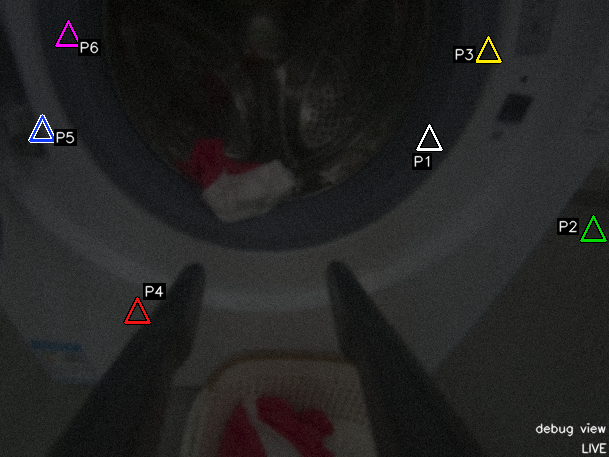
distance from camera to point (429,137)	28cm
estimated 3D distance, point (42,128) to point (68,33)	8cm
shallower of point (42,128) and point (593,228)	Point (42,128)
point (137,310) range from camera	34cm
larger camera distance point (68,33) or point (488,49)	Point (488,49)
